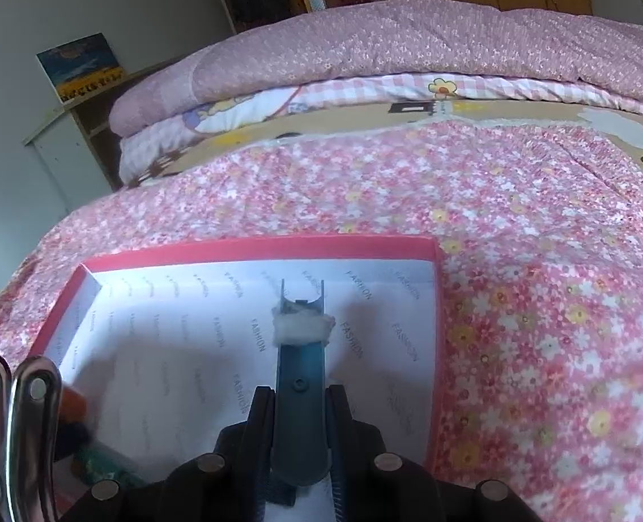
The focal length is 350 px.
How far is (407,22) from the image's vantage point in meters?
0.521

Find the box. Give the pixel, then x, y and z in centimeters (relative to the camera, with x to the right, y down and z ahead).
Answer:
(260, 252), at (-3.5, -0.5, 20.2)

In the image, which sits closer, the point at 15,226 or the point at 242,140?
the point at 242,140

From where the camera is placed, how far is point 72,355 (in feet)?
0.719

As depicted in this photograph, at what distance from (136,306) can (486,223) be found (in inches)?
10.54

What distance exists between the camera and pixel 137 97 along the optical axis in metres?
0.687

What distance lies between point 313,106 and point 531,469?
64.5 cm

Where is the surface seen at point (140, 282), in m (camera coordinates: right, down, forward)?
(-0.140, 0.013, 0.245)

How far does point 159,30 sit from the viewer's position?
73.66 inches

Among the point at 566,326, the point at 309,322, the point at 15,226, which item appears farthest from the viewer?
the point at 15,226

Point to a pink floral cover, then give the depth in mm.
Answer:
[556,324], 148 mm

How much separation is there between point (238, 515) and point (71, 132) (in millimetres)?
1494

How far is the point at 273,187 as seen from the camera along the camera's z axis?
0.338 meters

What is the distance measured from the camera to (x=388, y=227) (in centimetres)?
25.0

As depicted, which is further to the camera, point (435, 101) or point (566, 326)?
point (435, 101)

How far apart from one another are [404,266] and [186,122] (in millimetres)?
682

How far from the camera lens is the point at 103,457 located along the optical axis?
0.145m

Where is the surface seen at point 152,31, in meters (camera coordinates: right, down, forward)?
(-1.104, -1.631, 1.806)

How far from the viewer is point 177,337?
0.202 meters
